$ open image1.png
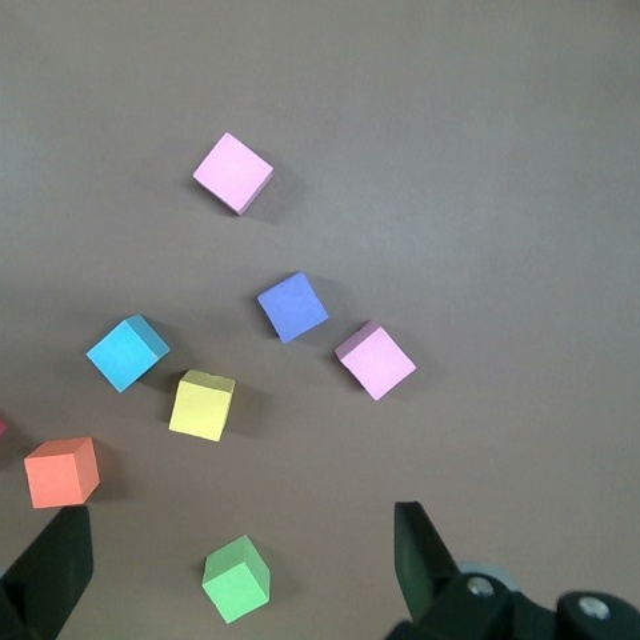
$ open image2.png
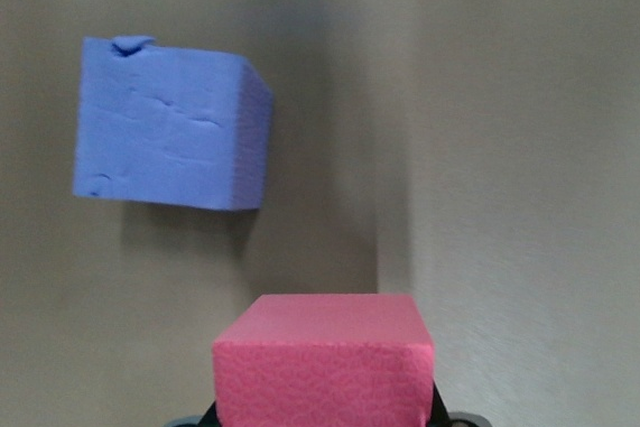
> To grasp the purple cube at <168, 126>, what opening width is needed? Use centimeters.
7.6
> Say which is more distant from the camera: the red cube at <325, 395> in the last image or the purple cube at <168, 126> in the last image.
purple cube
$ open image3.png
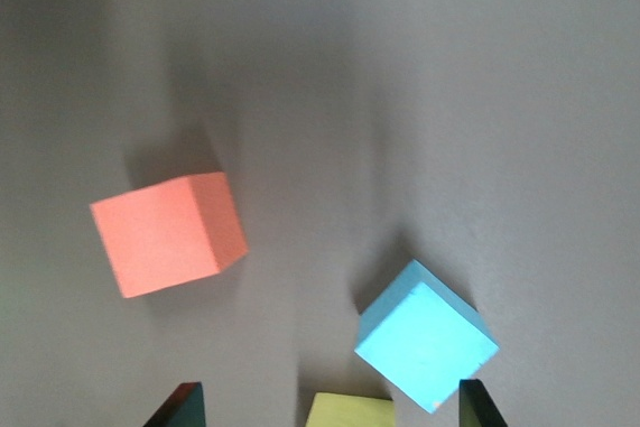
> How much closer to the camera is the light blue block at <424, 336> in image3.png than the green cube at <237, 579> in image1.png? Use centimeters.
36.5
